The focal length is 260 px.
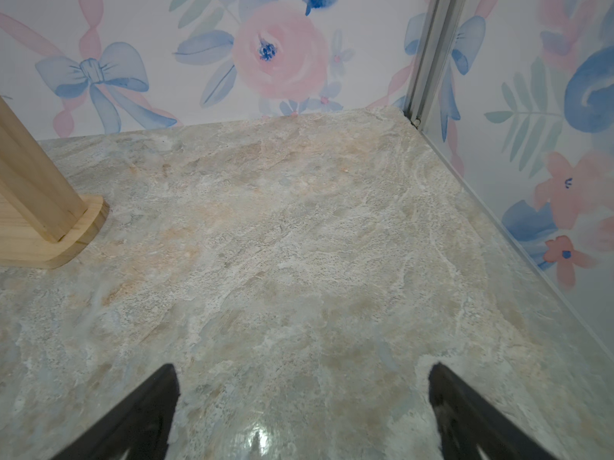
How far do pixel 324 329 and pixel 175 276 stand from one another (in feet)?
0.483

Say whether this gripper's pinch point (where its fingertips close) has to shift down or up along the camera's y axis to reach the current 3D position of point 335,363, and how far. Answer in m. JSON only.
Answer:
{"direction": "down", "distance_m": 0.044}

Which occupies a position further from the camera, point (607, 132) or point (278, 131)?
point (278, 131)

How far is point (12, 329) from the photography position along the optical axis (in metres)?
0.215

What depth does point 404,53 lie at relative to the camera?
1.356ft

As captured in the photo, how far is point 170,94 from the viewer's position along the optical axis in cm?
41.0

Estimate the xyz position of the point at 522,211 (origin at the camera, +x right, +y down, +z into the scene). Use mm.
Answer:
(242, -19, 289)

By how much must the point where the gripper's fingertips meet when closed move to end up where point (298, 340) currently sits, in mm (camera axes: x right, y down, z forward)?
(-8, 32, 111)

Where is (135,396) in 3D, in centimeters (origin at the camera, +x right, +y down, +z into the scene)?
(-5.1, 4.6, 7.7)

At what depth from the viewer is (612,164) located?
0.681 feet

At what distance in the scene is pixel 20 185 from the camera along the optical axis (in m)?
0.219

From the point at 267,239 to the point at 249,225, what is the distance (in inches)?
1.11

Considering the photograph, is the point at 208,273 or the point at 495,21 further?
the point at 495,21

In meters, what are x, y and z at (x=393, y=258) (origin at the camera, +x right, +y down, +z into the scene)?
(0.086, 0.026, 0.255)

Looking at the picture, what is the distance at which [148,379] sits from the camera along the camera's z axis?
3.26 inches

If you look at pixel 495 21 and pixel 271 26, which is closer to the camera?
pixel 495 21

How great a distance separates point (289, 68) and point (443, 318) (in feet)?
1.274

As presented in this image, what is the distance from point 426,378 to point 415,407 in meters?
0.021

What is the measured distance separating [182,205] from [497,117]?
38.8 centimetres

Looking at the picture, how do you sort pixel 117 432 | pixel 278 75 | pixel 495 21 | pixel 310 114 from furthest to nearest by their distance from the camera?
pixel 310 114, pixel 278 75, pixel 495 21, pixel 117 432

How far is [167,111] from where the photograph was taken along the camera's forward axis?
1.398 feet

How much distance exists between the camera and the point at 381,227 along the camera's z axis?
28.1 centimetres

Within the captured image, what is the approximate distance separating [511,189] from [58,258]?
19.11 inches

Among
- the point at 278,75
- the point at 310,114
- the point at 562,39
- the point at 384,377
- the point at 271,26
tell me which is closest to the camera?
the point at 384,377

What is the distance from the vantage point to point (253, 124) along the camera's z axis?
16.88 inches

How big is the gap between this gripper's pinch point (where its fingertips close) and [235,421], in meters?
0.115

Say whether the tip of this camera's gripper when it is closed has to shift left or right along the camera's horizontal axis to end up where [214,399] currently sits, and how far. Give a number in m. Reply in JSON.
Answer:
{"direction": "left", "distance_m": 0.065}
